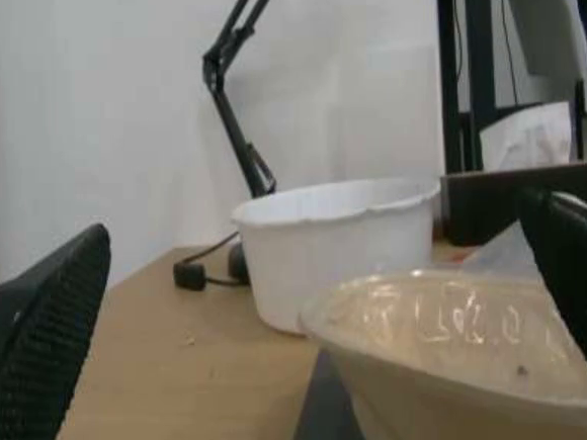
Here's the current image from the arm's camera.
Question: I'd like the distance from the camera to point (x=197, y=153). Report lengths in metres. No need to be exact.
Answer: 0.89 metres

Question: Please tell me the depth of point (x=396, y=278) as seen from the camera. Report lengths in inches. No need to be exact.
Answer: 14 inches

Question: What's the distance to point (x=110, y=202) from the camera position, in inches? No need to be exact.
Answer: 37 inches

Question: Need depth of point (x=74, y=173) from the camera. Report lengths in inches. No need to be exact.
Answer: 37 inches

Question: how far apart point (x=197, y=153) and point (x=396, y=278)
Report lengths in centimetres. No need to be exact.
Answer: 59 centimetres

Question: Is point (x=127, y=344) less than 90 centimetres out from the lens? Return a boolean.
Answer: True

